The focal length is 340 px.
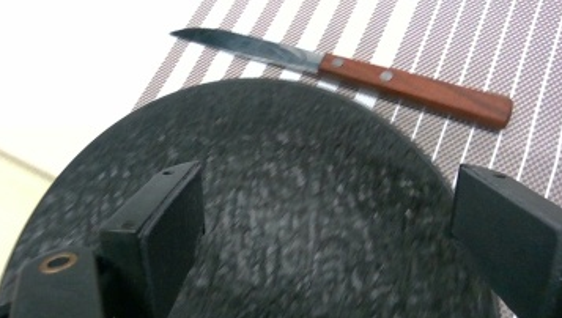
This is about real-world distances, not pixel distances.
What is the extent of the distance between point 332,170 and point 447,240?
0.186ft

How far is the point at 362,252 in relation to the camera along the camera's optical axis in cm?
14.5

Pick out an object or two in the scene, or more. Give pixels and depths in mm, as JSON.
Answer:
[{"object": "wooden-handled knife", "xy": [356, 71], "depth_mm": 183}, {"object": "plate", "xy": [277, 233], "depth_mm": 156}]

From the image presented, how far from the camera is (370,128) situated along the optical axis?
0.157m

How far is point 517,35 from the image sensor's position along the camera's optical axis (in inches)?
7.27

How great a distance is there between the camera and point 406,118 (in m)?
0.178

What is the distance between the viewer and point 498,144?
0.165 m

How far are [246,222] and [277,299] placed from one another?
0.122 ft

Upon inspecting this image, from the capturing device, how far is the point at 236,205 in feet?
0.538

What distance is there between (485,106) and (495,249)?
10.4cm

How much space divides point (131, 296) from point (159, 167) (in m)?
0.110

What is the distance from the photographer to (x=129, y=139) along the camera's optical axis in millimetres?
174

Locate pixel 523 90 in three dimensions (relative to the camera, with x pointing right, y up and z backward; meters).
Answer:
(0.127, 0.036, -0.173)

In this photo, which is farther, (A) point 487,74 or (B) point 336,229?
(A) point 487,74

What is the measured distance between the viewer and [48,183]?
0.201 m

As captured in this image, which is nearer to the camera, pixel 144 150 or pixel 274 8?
pixel 144 150

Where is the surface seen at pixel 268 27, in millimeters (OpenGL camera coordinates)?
(-8, 84, -219)

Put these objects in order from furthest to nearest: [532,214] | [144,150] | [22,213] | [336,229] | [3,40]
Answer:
[3,40] → [22,213] → [144,150] → [336,229] → [532,214]
